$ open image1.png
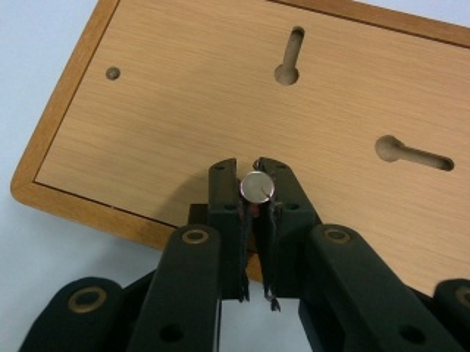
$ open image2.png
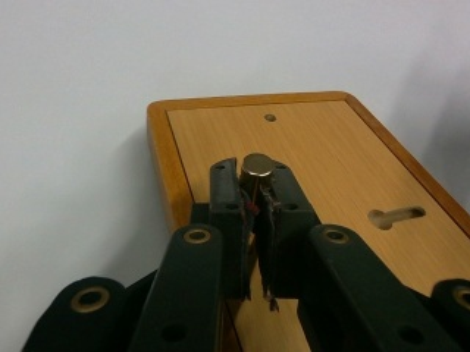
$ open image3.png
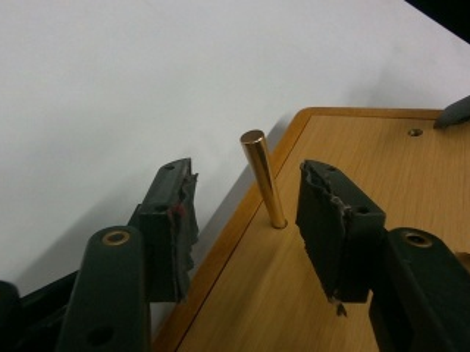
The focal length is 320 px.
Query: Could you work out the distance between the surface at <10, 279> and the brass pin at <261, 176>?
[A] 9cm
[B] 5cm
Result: A
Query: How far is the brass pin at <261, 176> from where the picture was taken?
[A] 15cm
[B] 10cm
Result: B
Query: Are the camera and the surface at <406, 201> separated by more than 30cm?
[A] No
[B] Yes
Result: A
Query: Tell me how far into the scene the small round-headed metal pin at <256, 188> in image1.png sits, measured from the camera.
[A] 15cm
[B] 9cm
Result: B
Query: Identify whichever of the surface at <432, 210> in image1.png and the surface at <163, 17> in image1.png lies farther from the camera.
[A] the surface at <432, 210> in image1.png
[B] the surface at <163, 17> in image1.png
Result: B
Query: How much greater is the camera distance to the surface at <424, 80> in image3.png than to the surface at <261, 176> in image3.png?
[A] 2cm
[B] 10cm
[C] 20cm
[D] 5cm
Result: C
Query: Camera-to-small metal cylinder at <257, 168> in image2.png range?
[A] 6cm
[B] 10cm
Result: B
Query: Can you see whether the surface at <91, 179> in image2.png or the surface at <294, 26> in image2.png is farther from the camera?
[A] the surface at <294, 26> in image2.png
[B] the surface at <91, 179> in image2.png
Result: A
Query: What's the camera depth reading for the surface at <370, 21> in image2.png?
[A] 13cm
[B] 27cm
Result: B
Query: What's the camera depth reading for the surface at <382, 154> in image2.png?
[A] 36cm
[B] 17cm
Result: B
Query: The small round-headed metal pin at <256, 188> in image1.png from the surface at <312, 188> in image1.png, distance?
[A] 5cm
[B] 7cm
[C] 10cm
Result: A
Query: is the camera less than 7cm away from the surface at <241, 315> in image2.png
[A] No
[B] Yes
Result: A
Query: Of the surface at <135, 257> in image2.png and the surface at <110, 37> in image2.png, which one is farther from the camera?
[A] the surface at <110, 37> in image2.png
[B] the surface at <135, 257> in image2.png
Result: A
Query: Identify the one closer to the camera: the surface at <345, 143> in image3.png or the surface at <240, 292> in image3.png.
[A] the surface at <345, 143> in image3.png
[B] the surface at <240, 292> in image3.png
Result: B
